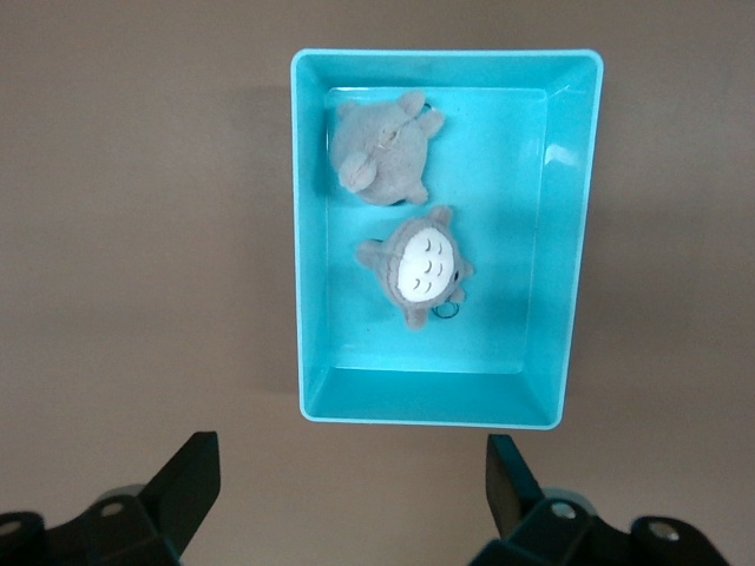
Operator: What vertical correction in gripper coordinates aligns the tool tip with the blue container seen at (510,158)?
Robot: 16.6 cm up
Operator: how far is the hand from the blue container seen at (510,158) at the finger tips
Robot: ~38.0 cm
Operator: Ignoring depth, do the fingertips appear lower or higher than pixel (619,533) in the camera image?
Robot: higher
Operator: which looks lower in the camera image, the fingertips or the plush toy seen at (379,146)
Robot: the fingertips
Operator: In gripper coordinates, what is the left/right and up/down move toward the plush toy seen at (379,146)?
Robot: 0.8 cm right, 16.4 cm up
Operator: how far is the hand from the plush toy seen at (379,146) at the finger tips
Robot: ~29.9 cm
